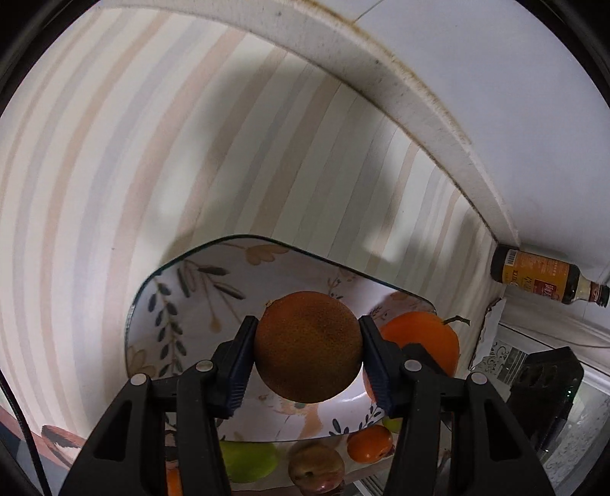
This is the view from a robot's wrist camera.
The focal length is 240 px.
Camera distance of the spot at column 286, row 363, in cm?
8.4 cm
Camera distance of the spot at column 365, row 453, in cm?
20.8 cm
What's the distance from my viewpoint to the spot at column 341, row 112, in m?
0.144 m
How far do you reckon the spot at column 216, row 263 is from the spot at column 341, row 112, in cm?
13.3 cm
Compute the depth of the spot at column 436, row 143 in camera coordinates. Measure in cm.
16.7 cm
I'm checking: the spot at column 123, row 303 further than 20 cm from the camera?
no
